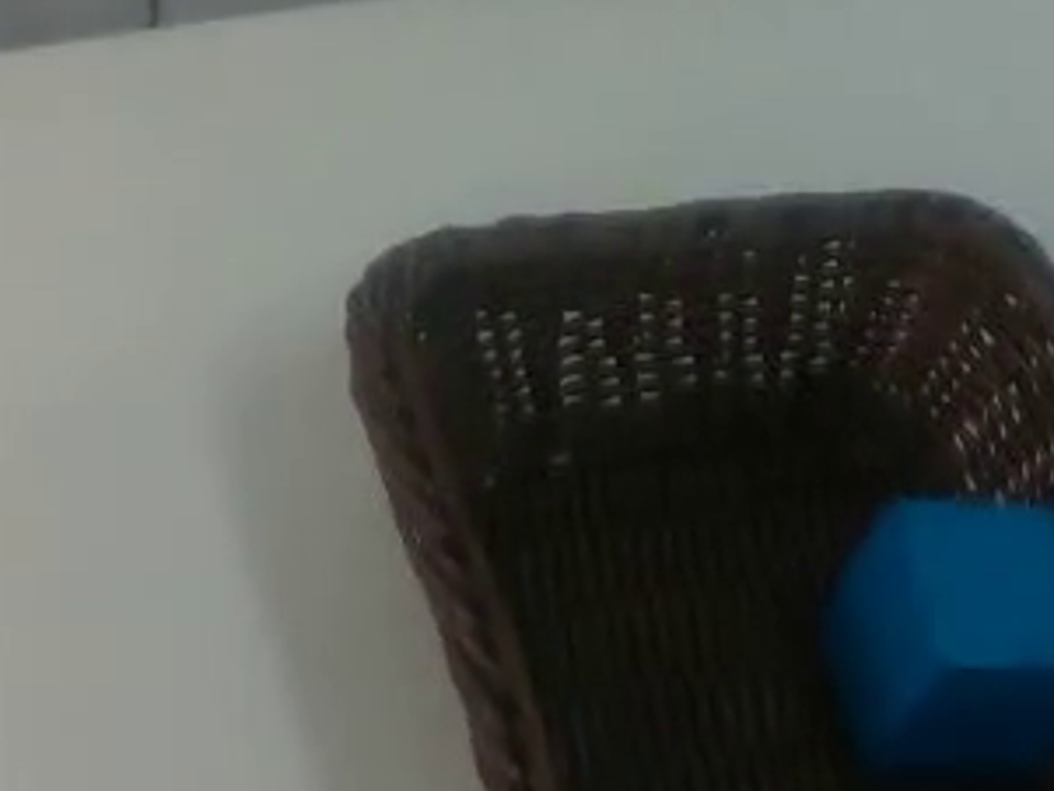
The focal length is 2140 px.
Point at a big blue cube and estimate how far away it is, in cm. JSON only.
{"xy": [968, 635], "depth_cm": 49.8}
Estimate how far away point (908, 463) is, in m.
0.602
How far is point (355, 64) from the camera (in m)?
0.655
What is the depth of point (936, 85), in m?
0.719
